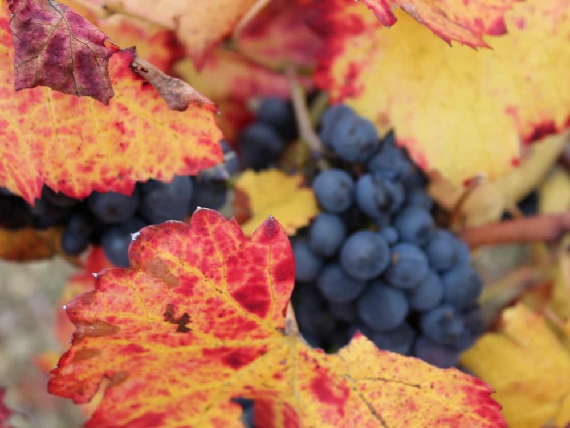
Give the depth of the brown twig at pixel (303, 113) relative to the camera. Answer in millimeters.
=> around 281mm
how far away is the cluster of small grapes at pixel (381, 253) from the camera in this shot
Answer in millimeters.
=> around 241mm
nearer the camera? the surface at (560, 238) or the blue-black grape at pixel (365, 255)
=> the blue-black grape at pixel (365, 255)
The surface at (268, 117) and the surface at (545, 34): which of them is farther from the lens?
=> the surface at (268, 117)
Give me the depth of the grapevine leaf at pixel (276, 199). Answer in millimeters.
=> around 264mm
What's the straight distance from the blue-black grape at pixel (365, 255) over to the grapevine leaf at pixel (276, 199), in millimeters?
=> around 39mm
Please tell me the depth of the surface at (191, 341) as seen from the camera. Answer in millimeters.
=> around 218mm
